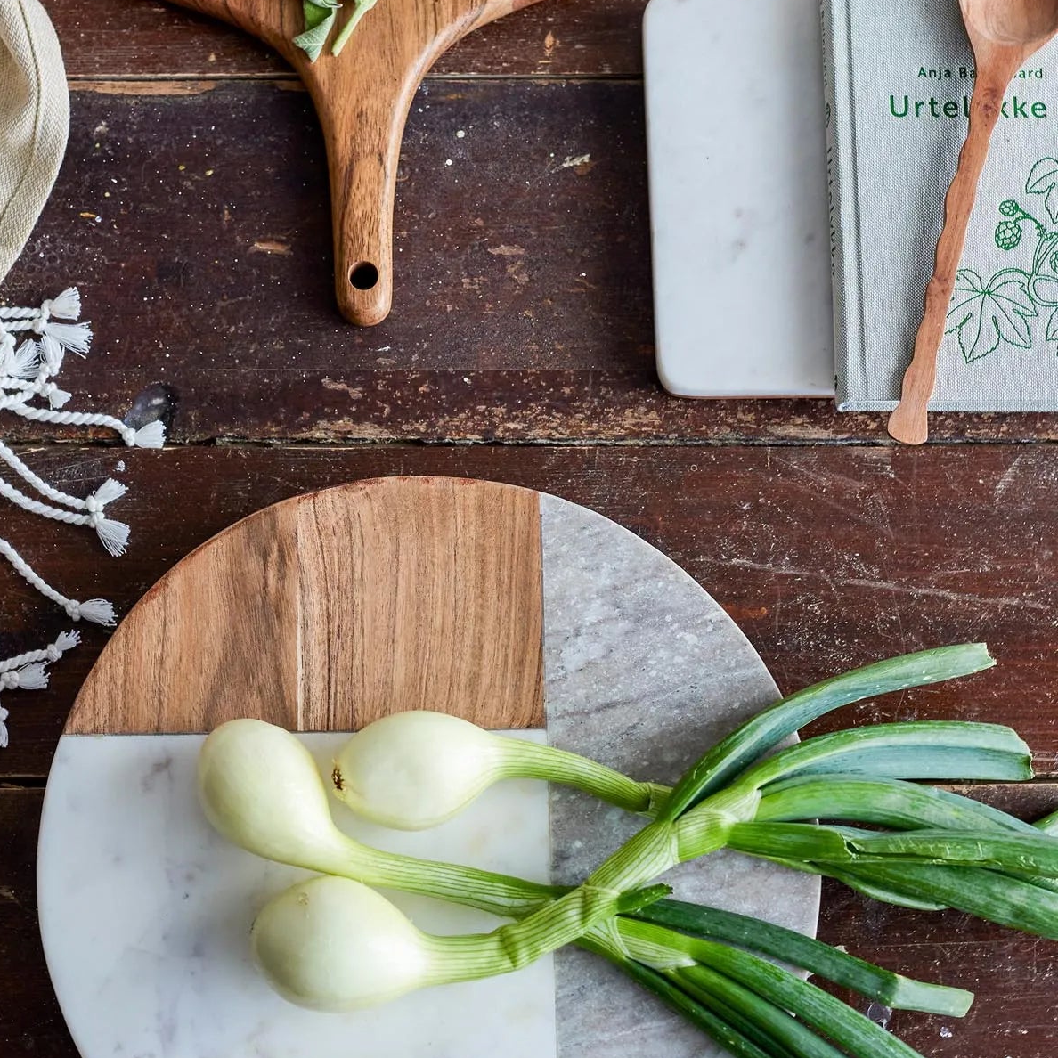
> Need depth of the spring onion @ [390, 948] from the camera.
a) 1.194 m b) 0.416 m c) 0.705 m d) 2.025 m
c
